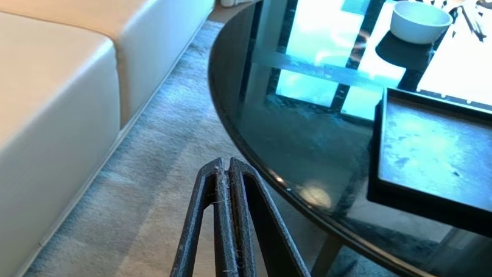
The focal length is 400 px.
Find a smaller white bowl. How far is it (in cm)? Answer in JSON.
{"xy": [421, 21], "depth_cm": 85.4}
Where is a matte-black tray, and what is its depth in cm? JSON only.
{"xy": [477, 169], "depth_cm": 55.0}
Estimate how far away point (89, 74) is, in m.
0.760
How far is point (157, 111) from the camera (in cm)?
130.8
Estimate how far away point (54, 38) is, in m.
0.779
